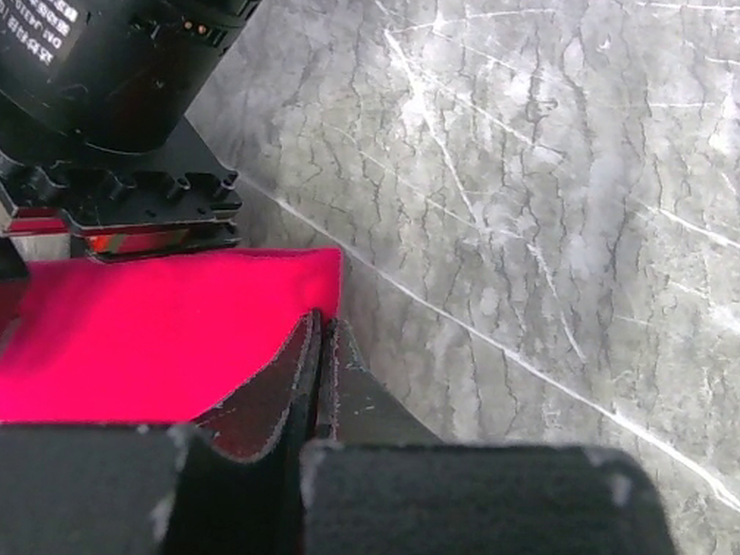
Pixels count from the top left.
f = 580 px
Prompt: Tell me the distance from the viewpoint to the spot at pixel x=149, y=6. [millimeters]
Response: 127 mm

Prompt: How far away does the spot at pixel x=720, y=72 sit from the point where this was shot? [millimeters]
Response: 222 mm

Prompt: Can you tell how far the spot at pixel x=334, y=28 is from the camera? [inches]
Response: 9.3 in

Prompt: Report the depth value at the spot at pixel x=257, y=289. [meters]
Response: 0.194 m

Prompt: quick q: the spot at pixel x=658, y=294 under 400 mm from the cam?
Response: Yes

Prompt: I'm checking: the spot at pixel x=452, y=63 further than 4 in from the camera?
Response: Yes

